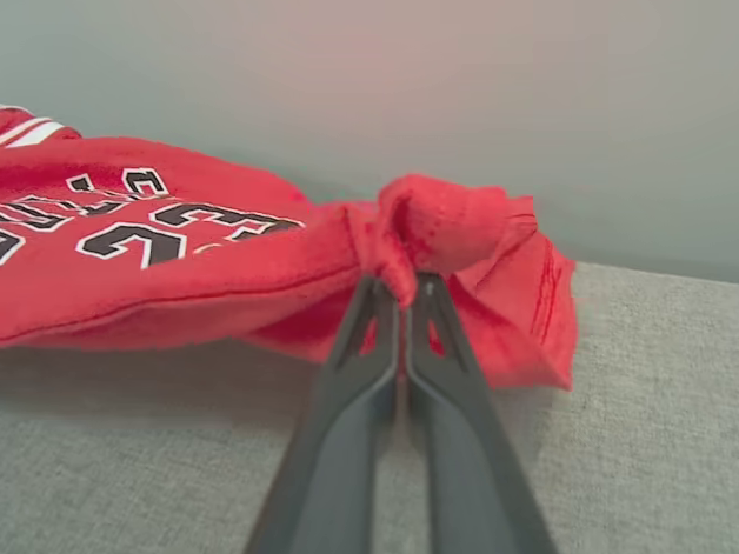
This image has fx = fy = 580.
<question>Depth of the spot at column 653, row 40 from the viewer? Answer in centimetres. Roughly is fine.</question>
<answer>Approximately 27 cm</answer>
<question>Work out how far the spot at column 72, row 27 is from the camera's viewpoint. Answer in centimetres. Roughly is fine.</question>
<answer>Approximately 38 cm</answer>
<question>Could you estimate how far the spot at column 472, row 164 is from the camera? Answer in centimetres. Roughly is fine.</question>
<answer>Approximately 35 cm</answer>
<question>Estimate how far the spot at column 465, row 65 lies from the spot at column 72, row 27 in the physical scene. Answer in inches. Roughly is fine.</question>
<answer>Approximately 11 in</answer>
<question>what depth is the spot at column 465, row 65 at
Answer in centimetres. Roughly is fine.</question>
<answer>Approximately 31 cm</answer>
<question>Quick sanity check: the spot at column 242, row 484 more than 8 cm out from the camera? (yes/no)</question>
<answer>Yes</answer>
